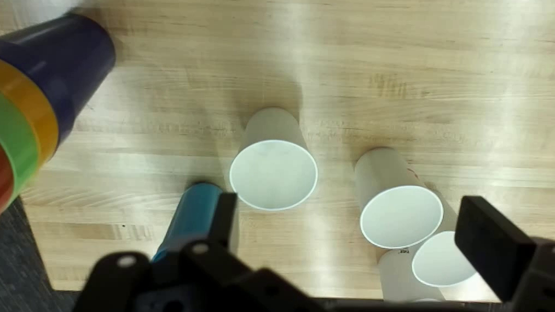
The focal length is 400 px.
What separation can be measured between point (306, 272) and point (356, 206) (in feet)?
0.416

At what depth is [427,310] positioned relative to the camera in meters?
0.093

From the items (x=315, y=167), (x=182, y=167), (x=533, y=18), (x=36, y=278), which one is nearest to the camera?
(x=315, y=167)

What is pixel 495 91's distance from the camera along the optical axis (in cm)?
41.3

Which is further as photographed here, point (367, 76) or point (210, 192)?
point (210, 192)

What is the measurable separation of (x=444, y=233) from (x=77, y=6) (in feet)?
1.376

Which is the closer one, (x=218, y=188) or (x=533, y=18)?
(x=533, y=18)

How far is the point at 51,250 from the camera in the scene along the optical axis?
52.2 centimetres

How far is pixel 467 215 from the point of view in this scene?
15.3 centimetres

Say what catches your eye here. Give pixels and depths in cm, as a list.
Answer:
- red-marked cup (400, 214): 38.8 cm
- lone white cup (273, 172): 37.4 cm
- table (417, 60): 39.7 cm

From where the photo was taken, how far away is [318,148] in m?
0.445

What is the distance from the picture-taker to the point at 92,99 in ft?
1.368

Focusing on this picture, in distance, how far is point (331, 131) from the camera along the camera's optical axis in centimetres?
43.5

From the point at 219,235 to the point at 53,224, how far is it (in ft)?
1.515

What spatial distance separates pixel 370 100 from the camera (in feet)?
1.369

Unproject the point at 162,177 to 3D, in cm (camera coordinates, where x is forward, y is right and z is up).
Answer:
(46.3, -13.3, -2.5)

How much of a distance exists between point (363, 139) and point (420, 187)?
0.305 feet

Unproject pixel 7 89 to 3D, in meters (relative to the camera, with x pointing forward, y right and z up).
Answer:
(0.235, -0.158, 0.039)
